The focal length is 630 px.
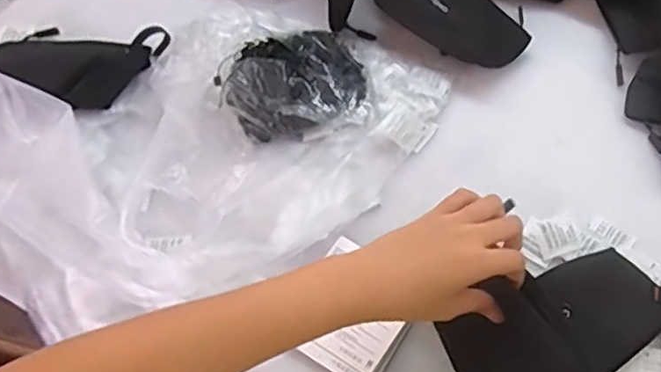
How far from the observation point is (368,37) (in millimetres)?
735

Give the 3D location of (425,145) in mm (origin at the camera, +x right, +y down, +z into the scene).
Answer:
(102, -42, 654)

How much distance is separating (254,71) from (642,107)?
1.308ft

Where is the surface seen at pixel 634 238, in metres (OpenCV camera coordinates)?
(0.286, 0.052, 0.551)

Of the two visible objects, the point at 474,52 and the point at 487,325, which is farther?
the point at 474,52

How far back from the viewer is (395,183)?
2.096 ft

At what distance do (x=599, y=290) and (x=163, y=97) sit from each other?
0.479 m

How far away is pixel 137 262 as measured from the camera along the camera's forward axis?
58.0 cm

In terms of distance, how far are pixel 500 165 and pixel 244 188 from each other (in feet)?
0.814

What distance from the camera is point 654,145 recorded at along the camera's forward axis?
58.7cm

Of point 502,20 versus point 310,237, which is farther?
point 502,20

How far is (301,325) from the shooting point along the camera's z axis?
427mm

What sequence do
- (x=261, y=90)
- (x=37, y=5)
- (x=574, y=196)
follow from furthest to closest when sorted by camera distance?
(x=37, y=5)
(x=261, y=90)
(x=574, y=196)

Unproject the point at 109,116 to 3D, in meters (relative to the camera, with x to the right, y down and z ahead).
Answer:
(-0.225, -0.077, 0.751)

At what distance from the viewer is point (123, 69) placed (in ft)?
2.467

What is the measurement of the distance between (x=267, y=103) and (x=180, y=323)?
283 mm

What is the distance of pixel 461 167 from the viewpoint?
63.8 centimetres

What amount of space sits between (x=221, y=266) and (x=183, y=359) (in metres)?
0.152

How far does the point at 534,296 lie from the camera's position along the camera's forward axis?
47.3 centimetres

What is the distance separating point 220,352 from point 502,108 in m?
0.386

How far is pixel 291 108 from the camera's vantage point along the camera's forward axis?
65.8 cm

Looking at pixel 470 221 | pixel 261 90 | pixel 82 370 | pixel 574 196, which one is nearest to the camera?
pixel 82 370

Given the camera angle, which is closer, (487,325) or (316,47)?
(487,325)
